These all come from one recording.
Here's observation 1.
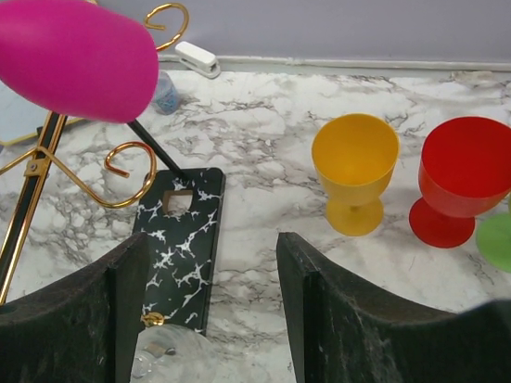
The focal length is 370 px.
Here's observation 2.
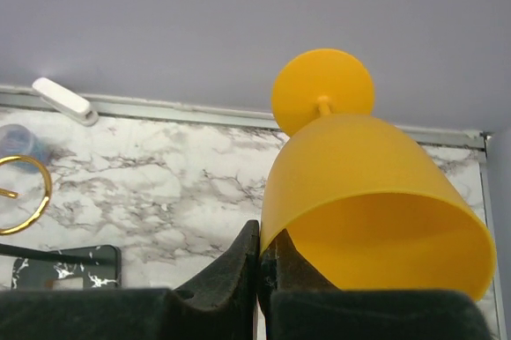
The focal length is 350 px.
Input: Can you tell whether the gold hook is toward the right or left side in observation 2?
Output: Left.
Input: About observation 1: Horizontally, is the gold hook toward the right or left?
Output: Left.
